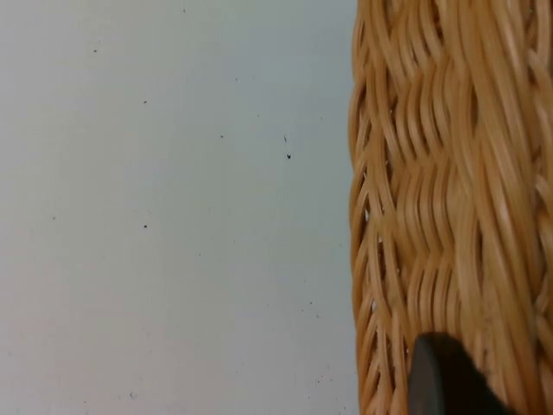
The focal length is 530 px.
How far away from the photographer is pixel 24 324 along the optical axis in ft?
0.778

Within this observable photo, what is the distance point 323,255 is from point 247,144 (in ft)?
0.263

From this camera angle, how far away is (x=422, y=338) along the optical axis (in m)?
0.112

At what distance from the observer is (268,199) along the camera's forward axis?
306 mm

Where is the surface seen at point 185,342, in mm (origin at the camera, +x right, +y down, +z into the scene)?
(-48, 64, 269)

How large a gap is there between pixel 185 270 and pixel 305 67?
149 mm

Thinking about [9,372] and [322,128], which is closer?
[9,372]

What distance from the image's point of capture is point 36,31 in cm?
25.5

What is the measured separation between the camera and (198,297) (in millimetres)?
276

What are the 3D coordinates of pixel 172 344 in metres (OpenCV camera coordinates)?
(-0.054, 0.064, 0.265)

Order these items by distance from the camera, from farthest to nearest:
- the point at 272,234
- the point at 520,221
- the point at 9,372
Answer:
the point at 272,234, the point at 9,372, the point at 520,221

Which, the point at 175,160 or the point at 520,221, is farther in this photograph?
the point at 175,160

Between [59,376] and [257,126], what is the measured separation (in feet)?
0.544

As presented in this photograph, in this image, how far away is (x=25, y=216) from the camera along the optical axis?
0.242 m

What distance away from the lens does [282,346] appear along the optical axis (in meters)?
0.298

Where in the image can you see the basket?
[449,199]

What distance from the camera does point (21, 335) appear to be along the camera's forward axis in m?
0.236

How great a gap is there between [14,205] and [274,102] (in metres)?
0.153
